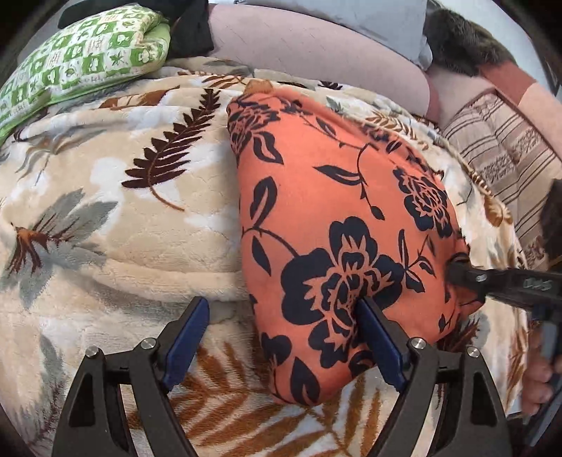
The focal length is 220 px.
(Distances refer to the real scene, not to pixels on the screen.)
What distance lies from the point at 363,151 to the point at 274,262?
112 millimetres

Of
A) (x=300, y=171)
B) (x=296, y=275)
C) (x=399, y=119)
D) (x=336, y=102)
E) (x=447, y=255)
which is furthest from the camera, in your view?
(x=399, y=119)

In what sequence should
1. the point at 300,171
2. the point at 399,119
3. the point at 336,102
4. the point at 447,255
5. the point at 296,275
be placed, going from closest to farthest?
the point at 296,275, the point at 300,171, the point at 447,255, the point at 336,102, the point at 399,119

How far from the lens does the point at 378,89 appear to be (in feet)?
1.31

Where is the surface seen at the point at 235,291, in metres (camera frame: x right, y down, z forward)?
(-0.025, 0.028, 0.117)

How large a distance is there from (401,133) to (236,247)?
0.45 meters

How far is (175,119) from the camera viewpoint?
0.683ft

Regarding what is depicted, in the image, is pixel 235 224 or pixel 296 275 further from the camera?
pixel 235 224

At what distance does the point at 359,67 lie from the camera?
1.190 feet

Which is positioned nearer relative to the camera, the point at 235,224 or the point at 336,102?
the point at 235,224

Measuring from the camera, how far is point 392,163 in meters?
0.15

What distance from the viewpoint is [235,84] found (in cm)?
29.3

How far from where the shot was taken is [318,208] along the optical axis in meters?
0.10

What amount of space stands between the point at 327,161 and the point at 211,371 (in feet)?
0.46

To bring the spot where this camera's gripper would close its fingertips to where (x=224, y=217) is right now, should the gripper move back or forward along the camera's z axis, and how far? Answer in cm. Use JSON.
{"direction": "forward", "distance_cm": 2.7}

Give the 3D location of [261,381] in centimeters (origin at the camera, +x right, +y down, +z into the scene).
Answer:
(-1.0, 7.8, 10.2)

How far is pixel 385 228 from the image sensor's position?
0.388 feet

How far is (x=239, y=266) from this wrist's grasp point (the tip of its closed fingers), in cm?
3.4

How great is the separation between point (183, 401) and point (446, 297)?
190 mm

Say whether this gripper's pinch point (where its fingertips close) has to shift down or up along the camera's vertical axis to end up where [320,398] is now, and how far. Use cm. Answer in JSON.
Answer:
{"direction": "down", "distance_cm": 3.2}

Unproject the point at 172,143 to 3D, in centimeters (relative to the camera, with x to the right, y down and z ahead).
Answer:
(-11.3, -10.4, 19.0)

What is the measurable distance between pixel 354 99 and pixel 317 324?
473mm

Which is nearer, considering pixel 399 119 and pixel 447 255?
pixel 447 255

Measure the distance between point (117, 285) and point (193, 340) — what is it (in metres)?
0.06

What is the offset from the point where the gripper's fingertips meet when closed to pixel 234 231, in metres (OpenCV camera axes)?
(-0.033, -0.042, 0.022)

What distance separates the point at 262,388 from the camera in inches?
3.92

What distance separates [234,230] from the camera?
154 millimetres
